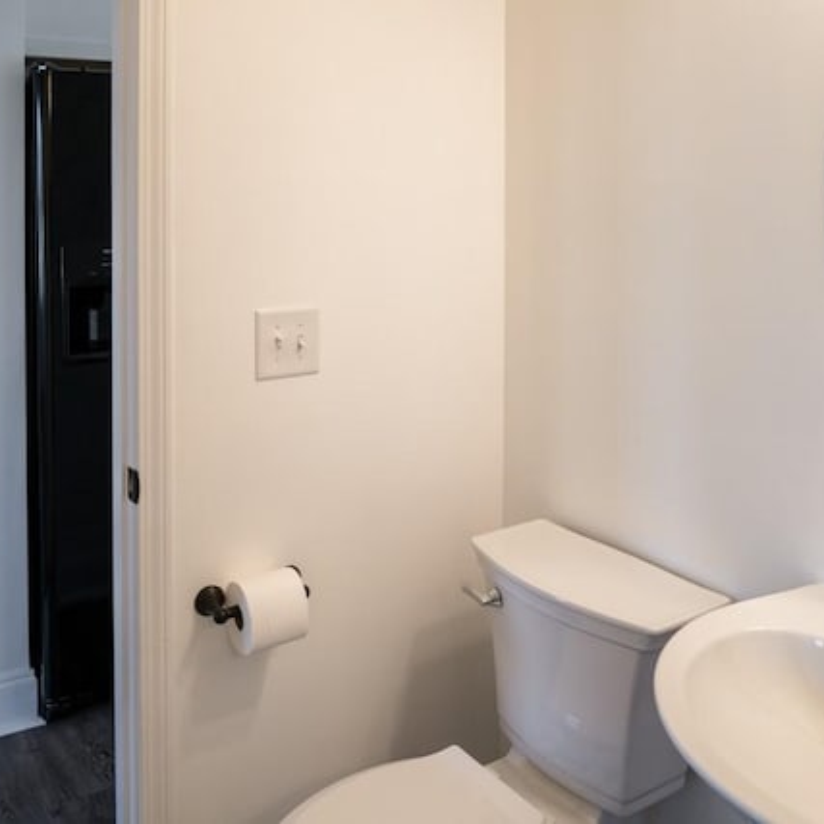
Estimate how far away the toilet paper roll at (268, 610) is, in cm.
159.2
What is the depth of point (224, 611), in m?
1.595
